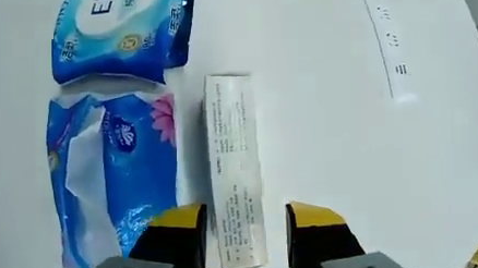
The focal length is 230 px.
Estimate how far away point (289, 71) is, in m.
0.209
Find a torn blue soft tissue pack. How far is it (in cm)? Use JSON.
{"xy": [108, 174], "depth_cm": 10.3}
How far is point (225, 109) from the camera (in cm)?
12.5
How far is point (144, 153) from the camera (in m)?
0.121
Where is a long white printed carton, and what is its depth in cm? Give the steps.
Location: (231, 171)
Endpoints: (210, 174), (260, 171)
Span in pixels = √((260 - 210)² + (174 - 171)²) = 50 px
True span ≈ 2.7 cm
Depth = focal length × true span / span in pixels = 230 × 2.7 / 50 = 12.4 cm
